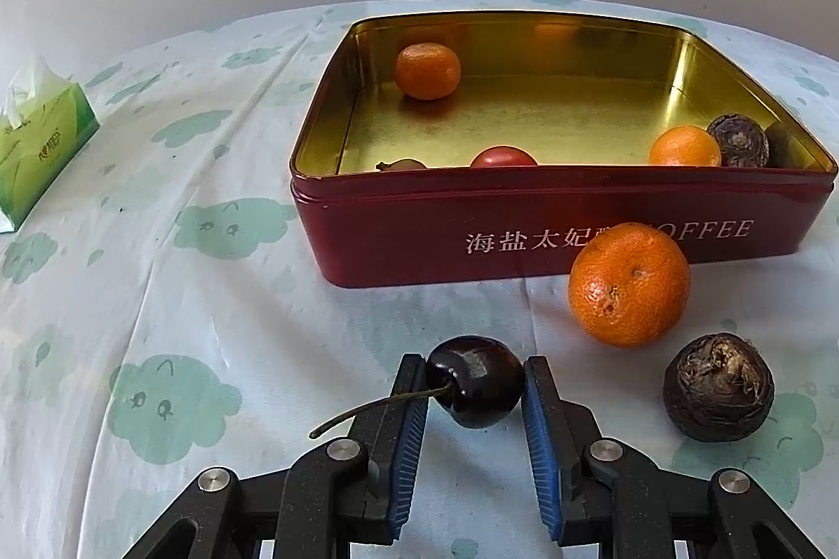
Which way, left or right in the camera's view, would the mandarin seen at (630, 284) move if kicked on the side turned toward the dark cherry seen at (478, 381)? right
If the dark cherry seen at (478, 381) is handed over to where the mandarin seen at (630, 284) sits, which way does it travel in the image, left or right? right
